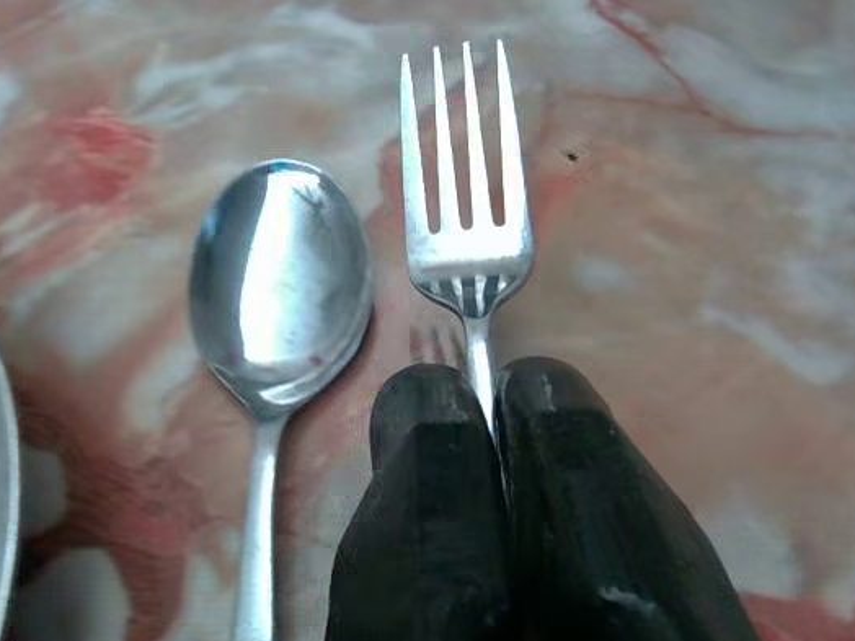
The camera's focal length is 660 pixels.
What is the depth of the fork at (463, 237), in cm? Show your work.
True size ≈ 2.5 cm
Endpoints: (406, 242), (531, 233)
Size in the image = sqrt((531 - 406)^2 + (242 - 233)^2) = 125 px
Depth = focal length * true size / size in the image = 660 * 2.5 / 125 = 13.2 cm
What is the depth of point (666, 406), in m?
0.14
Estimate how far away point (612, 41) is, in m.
0.20
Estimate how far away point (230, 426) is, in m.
0.14
